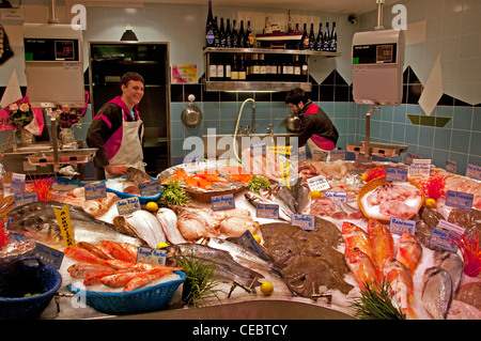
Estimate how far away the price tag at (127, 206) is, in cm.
256.6
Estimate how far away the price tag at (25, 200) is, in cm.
252.0
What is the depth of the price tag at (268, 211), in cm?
262.1
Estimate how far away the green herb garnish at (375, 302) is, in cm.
164.6
